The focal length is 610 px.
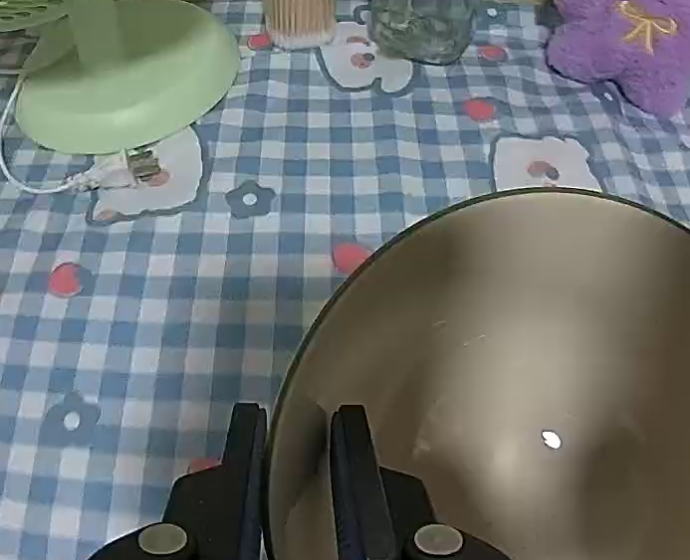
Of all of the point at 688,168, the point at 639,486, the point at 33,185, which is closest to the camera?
the point at 639,486

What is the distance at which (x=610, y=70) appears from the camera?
411 mm

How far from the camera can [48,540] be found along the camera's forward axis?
24.2 centimetres

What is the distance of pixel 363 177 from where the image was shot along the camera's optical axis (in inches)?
14.56

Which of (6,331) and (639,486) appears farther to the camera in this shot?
(6,331)

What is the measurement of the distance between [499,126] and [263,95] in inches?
6.45

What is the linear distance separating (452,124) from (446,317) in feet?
0.946

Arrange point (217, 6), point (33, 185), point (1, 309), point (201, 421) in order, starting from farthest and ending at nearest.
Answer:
point (217, 6), point (33, 185), point (1, 309), point (201, 421)

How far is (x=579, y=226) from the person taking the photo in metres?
0.137

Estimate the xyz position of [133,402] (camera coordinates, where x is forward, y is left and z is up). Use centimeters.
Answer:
(28.5, 10.3, -6.1)

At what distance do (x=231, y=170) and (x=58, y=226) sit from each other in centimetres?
11.2

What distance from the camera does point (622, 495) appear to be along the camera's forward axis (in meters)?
0.145

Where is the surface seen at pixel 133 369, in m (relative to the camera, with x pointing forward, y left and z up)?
(0.294, 0.106, -0.046)

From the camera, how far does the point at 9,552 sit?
0.774ft

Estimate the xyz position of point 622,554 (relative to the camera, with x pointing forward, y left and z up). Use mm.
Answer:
(139, -75, -72)

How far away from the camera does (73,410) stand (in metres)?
0.279

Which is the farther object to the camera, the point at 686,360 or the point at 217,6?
the point at 217,6

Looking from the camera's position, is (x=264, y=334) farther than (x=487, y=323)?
Yes

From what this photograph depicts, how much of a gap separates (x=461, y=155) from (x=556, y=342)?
0.836 ft

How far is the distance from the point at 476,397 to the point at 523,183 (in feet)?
0.839

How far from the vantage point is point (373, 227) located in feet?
1.145

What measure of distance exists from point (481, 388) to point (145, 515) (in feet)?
0.592

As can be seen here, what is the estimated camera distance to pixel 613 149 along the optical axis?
388 mm
